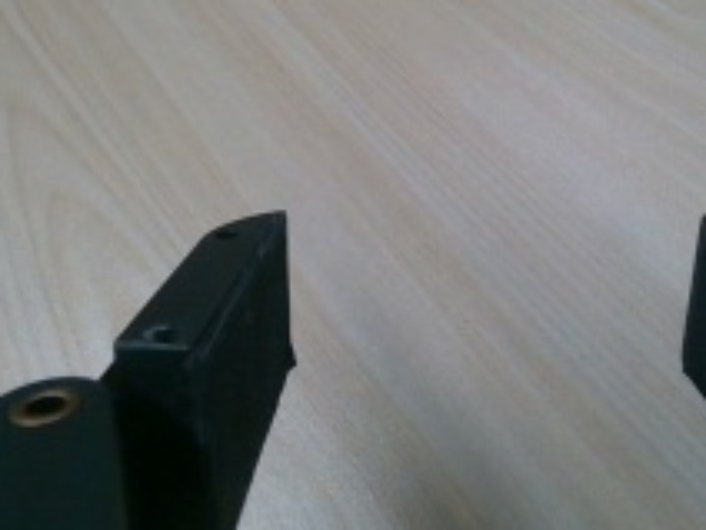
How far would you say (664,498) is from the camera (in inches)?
4.89

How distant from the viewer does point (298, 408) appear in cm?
14.6

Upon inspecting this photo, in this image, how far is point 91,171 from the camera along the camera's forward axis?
0.625 ft

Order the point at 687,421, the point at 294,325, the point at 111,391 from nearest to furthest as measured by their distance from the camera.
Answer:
the point at 111,391
the point at 687,421
the point at 294,325

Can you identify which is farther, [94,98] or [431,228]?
[94,98]

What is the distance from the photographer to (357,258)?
161mm

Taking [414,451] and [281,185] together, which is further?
[281,185]

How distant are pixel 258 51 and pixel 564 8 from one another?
8.6cm

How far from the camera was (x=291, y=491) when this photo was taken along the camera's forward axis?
138mm

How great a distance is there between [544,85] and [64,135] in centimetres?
12.8

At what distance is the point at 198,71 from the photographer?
0.666ft

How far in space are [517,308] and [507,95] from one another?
0.06 meters

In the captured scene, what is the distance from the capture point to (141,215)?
179mm

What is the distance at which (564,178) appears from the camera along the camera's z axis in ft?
0.53

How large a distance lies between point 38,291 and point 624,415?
131mm

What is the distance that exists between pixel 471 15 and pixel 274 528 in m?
0.14

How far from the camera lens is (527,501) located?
129mm

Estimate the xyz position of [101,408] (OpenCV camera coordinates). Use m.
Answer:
(-0.022, 0.013, 0.068)

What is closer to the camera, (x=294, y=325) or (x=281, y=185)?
(x=294, y=325)

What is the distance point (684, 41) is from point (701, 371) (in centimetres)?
11.5

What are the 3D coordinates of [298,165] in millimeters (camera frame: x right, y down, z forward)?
(-13, -25, 179)

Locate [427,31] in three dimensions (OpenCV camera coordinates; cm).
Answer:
(2.1, -6.5, 19.5)

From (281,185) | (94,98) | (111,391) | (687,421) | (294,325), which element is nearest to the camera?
(111,391)
